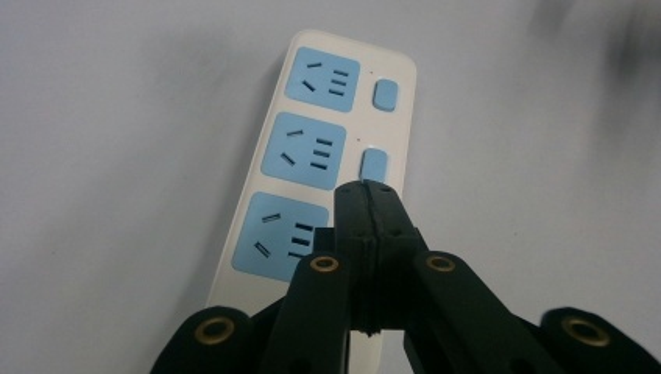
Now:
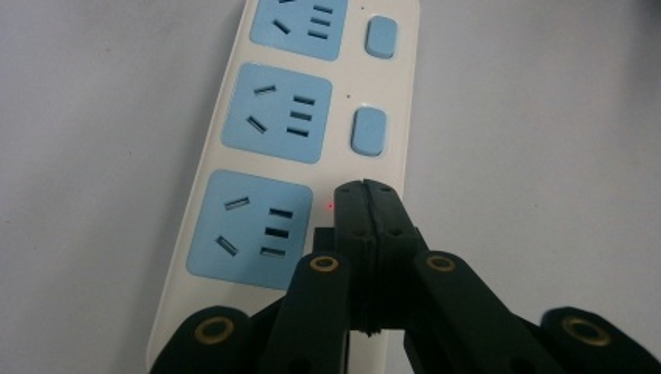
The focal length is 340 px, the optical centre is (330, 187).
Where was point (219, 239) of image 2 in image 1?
[256, 244]
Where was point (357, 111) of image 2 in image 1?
[365, 151]
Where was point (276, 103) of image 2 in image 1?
[303, 143]
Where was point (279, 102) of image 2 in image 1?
[305, 142]
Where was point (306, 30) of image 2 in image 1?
[327, 89]
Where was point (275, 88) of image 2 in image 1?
[302, 132]
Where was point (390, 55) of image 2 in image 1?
[392, 109]
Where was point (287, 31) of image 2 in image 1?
[313, 89]
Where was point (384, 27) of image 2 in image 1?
[387, 87]
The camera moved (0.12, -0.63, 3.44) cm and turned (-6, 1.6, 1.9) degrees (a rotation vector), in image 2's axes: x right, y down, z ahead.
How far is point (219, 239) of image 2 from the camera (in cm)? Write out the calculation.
Match in image 1: (256, 244)
Lens distortion: small
Without the rotation = (256, 244) rotated by (6, -1.6, -1.9) degrees = (248, 211)
Parallax in x = 248 − 219 = 29 px
Pixels from centre = 248 − 330 = -82 px
Depth = (focal length × move right − pixels from centre × move ahead) ÷ parallax = (340 × 0.12 − (-82) × 3.44) ÷ 29 = (40.8 − (-282.08)) ÷ 29 = 322.88 ÷ 29 = 11.1 cm
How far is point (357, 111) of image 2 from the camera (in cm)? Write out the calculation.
Match in image 1: (365, 151)
Lens distortion: small
Without the rotation = (365, 151) rotated by (6, -1.6, -1.9) degrees = (354, 114)
Parallax in x = 354 − 357 = -3 px, too small to triangulate
Depth by eye ≈ 12.5 cm
